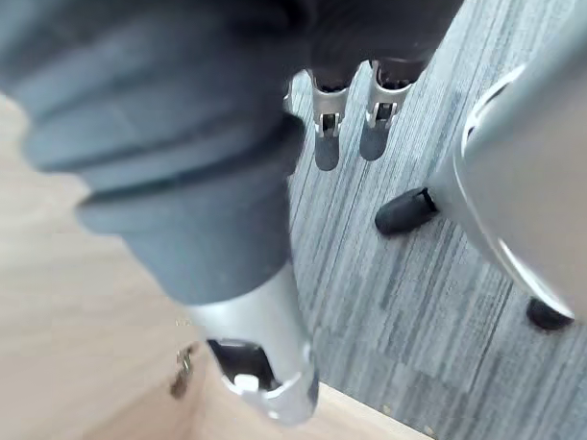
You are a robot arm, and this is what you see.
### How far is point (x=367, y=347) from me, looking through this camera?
59.8 cm

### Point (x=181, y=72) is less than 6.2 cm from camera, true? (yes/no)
Yes

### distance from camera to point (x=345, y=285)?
61.1 cm

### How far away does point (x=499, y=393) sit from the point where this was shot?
52.6 cm

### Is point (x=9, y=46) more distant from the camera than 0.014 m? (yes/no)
Yes

